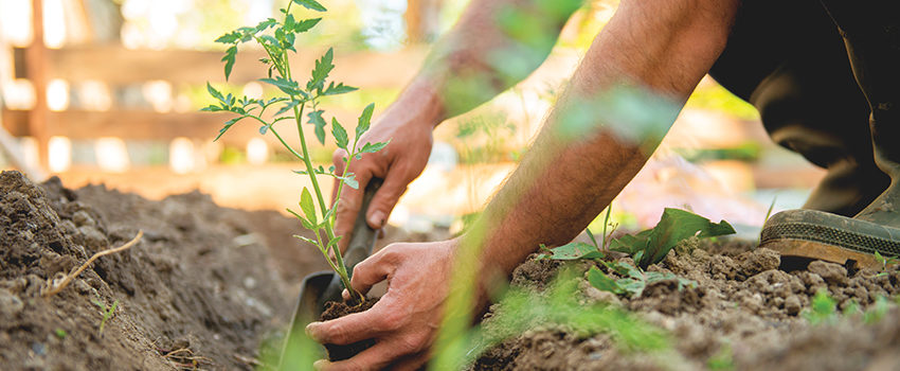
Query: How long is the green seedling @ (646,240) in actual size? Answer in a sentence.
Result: A ruler laid along the green seedling @ (646,240) would read about 18.2 centimetres.
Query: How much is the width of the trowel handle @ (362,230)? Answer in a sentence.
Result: The trowel handle @ (362,230) has a width of 2.8 centimetres.
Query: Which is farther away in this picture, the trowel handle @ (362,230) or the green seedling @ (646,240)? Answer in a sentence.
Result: Seen from the camera, of the trowel handle @ (362,230) and the green seedling @ (646,240) the further one is the trowel handle.
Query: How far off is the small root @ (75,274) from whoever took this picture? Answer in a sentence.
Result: As far as I can tell, the small root @ (75,274) is 76.3 centimetres from the camera.
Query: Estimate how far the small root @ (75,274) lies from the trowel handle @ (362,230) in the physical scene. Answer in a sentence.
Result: Going straight from the trowel handle @ (362,230) to the small root @ (75,274) covers 36.1 centimetres.
